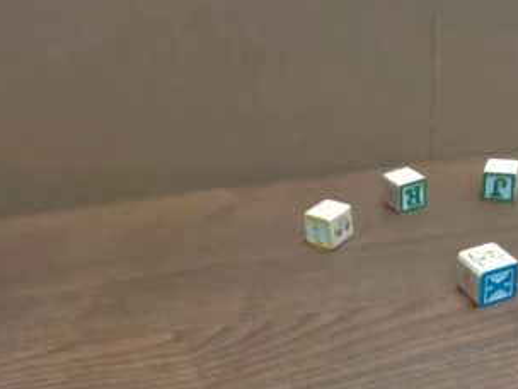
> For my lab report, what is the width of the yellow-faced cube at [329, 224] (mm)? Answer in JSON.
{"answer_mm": 39}
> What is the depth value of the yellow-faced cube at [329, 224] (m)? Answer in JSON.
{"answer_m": 0.463}
